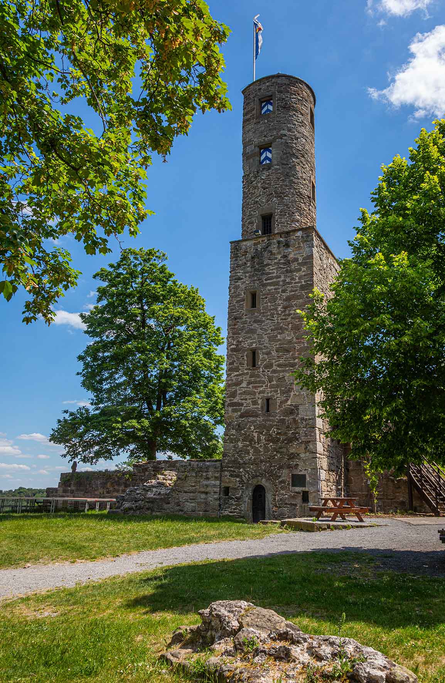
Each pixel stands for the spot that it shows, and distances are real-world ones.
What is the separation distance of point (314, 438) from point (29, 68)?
13899 millimetres

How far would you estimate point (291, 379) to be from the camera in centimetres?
1745

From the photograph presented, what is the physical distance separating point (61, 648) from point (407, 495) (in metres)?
15.5

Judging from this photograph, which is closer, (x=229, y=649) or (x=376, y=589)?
(x=229, y=649)

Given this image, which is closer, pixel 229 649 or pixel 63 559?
pixel 229 649

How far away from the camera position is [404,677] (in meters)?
3.14

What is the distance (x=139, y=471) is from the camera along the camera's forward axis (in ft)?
59.6

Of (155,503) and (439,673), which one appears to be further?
(155,503)

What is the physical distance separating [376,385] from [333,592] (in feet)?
11.9

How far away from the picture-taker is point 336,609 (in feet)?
18.3

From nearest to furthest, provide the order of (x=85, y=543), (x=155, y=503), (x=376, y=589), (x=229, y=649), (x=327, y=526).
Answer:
(x=229, y=649) < (x=376, y=589) < (x=85, y=543) < (x=327, y=526) < (x=155, y=503)

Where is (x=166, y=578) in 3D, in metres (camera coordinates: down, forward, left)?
(3.71, 7.18, 0.88)

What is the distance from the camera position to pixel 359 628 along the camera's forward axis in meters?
4.86

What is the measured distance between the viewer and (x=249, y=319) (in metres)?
19.1

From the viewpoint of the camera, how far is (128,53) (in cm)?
650

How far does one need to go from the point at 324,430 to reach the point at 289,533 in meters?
5.48

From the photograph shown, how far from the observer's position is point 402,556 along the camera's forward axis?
904 cm

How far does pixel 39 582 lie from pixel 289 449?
35.2 feet

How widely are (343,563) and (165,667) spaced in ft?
17.5

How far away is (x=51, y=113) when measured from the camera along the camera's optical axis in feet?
20.8

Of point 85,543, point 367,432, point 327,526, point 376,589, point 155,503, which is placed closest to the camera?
point 376,589

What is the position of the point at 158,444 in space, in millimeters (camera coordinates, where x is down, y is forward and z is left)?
(4989, 22266, 3117)

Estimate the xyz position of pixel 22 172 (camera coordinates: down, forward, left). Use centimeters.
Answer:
(-258, 697, 303)
